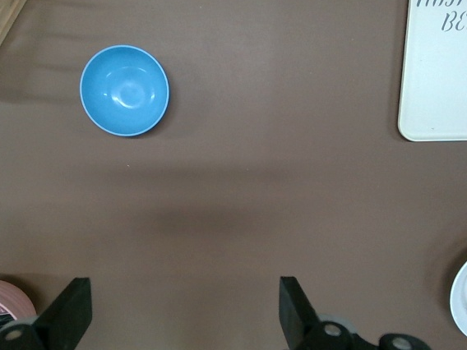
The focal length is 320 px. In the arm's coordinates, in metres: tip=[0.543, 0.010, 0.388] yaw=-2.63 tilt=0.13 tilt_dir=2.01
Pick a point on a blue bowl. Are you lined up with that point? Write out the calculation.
Blue bowl: at (124, 85)
Where the gripper would land: (202, 149)
Gap right in the image: about -0.125 m
Gap up in the image: about 0.109 m
Image right, in the arm's axes = (cos(yaw), sin(yaw)) = (cos(-2.63), sin(-2.63)) = (-0.872, -0.490)
Image up, in the arm's axes = (-sin(yaw), cos(yaw)) = (0.490, -0.872)
Move = gap right * image right + gap up * image up = -0.125 * (-0.872, -0.490) + 0.109 * (0.490, -0.872) = (0.162, -0.034) m
Goal = tip + move = (0.543, 0.010) + (0.162, -0.034) = (0.705, -0.024) m
Distance to move = sqrt(0.162^2 + (-0.034)^2) = 0.166 m
Lined up (within 0.02 m)? 0.166 >= 0.02, so no
